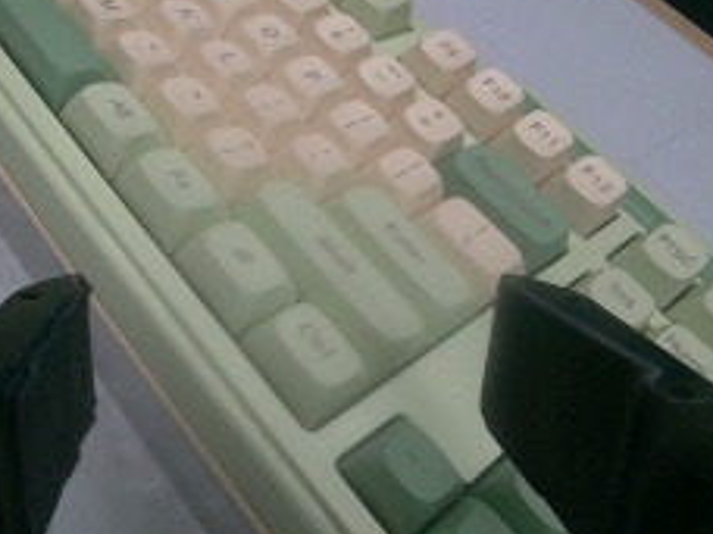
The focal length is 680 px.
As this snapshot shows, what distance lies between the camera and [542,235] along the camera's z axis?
0.583ft

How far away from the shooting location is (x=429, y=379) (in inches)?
5.79

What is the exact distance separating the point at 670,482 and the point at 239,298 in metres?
0.082

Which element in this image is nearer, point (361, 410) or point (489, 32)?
point (361, 410)

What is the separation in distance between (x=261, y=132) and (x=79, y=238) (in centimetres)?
5.3

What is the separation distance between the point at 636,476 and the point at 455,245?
0.095 metres

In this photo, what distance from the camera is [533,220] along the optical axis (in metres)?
0.180

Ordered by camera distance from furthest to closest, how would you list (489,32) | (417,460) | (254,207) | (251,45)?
(489,32)
(251,45)
(254,207)
(417,460)

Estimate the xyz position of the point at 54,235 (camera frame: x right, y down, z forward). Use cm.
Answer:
(-6.9, -0.7, 14.7)

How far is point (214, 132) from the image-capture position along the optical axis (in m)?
0.157

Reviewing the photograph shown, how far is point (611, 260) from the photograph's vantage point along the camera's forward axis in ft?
0.638

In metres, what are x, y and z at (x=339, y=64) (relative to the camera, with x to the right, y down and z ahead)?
(-0.006, -0.056, 0.194)

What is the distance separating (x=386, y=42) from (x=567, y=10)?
0.193 metres

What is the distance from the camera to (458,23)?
0.316 m

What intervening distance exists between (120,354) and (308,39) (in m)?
0.107

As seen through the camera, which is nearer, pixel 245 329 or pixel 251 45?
pixel 245 329

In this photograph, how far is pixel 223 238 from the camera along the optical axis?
13.9 centimetres

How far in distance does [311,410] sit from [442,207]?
0.218 feet

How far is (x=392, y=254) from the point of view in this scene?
15.7cm

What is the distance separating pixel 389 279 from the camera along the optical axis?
0.156m

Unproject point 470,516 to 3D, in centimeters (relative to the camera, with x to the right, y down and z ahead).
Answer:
(2.0, 4.5, 12.4)

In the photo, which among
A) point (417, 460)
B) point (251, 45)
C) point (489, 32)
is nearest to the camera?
point (417, 460)
